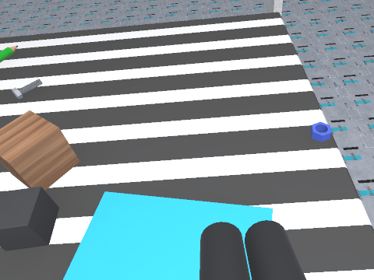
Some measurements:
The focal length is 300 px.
* **proximity winner the cube at (21, 218) vs the block at (33, 150):** cube
* **the bolt at (27, 89) depth estimate (centimetres):** 30.2
* **point-to-point distance pixel (94, 187)–pixel (113, 35) (centimetres):** 22.8
* **pixel (36, 279) depth value (centimetres):** 17.4
* **the cube at (21, 218) distance from the nut at (321, 128) (centimetres):** 20.3
* **camera depth of pixel (94, 187) (centimetres):** 21.3
* **the nut at (321, 128) distance from lens (centimetres):** 21.8
* **camera depth of pixel (170, 16) (centimetres):** 253.5
